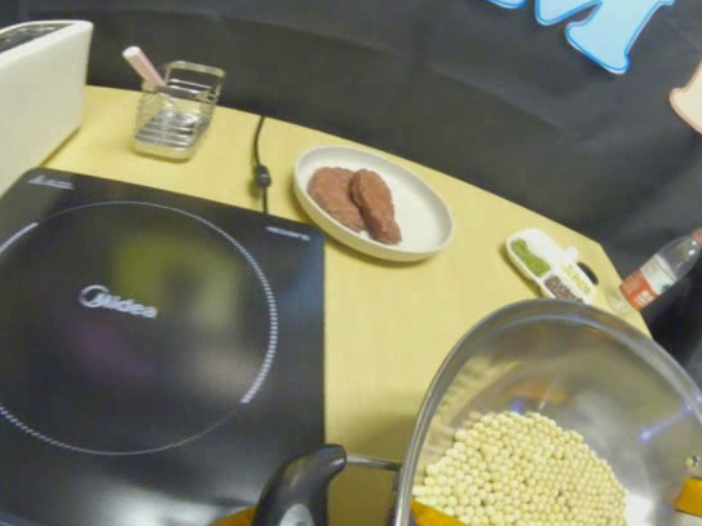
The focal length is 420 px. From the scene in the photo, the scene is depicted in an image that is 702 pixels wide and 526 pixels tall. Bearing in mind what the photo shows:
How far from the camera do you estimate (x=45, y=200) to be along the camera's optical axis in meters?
0.270

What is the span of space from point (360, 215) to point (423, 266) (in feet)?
0.329

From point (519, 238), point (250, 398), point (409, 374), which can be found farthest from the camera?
point (519, 238)

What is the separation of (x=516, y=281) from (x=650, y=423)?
1.119 feet

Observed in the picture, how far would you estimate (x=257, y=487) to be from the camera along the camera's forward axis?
185 millimetres

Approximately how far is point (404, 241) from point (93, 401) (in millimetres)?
390

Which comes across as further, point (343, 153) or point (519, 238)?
point (519, 238)

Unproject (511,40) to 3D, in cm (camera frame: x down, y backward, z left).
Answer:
(-42.1, -54.7, -25.9)

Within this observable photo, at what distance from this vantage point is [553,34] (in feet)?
1.737

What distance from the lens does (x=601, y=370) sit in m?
0.232

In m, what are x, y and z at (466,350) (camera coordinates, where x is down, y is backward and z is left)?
(0.041, -0.164, -0.048)

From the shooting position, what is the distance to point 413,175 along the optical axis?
58.0 centimetres

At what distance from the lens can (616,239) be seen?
86.3cm

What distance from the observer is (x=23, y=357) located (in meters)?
0.178

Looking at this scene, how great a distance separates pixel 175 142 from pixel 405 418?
406 millimetres

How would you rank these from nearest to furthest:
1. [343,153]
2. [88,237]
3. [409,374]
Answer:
[88,237]
[409,374]
[343,153]

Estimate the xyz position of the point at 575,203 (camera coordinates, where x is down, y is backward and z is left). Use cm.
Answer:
(-15.9, -79.2, -48.3)

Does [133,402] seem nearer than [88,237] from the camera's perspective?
Yes

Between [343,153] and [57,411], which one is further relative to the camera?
[343,153]

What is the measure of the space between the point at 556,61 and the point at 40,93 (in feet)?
2.418

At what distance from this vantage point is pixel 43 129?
325mm

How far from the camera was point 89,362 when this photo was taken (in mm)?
197
